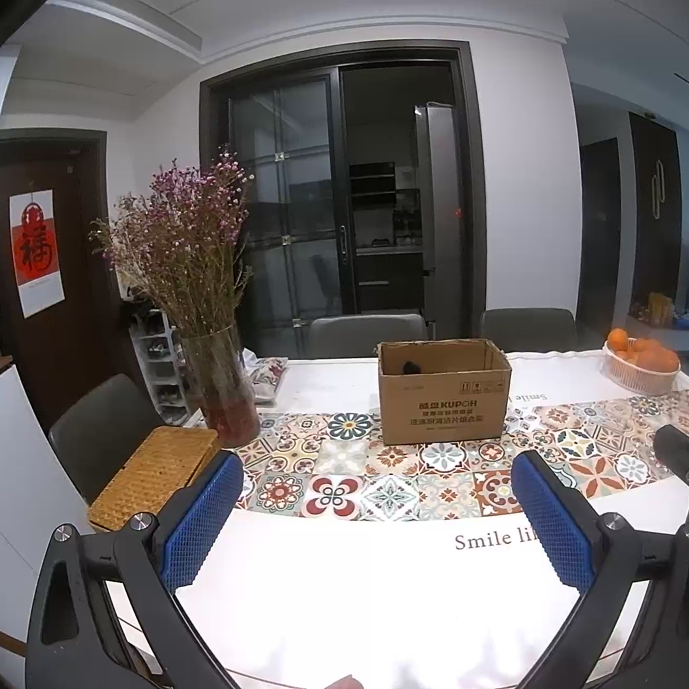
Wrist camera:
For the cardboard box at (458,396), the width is 22.8 cm.
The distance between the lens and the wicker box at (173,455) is 44.3 cm.
